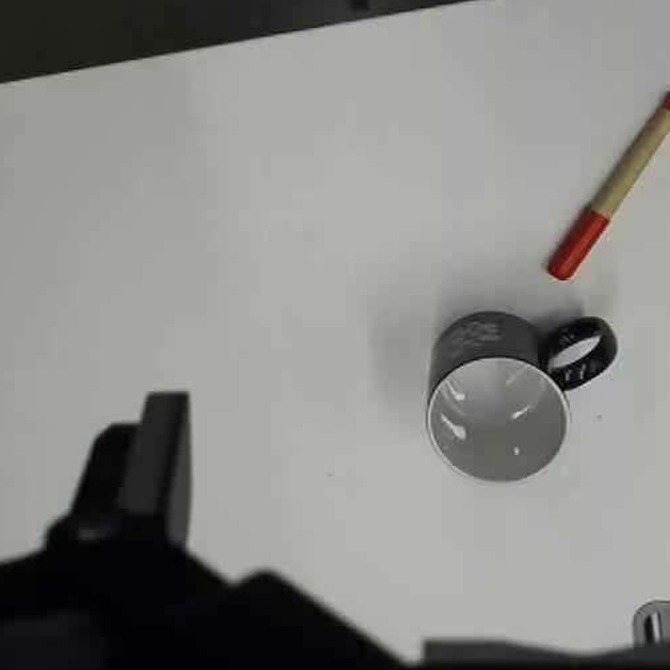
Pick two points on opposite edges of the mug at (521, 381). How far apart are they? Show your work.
Physical span ≈ 10.9 cm
Endpoints: (516, 479), (525, 321)
Span in pixels = √((525 - 516)² + (479 - 321)²) = 158 px
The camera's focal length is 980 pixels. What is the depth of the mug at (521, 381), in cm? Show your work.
Depth = focal length × physical span / span in pixels = 980 × 10.9 / 158 = 67.6 cm
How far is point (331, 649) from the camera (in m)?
0.09
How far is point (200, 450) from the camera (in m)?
0.76
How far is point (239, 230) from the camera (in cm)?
70.4
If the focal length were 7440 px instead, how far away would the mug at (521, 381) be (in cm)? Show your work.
Depth = focal length × physical span / span in pixels = 7440 × 10.9 / 158 = 513.3 cm
